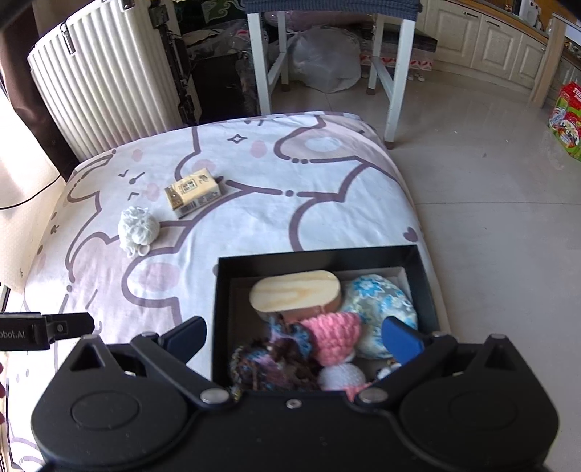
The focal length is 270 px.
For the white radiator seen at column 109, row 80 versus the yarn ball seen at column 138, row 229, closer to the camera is the yarn ball.
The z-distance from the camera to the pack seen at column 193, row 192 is 36 centimetres.
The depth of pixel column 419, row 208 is 58 centimetres.
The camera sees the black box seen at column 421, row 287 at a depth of 24 centimetres.
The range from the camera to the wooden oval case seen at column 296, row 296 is 27 centimetres.
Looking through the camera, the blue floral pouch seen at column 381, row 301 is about 27 centimetres away.
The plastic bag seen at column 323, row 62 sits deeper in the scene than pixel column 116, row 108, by 35 centimetres.
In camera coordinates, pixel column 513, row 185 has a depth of 63 centimetres.
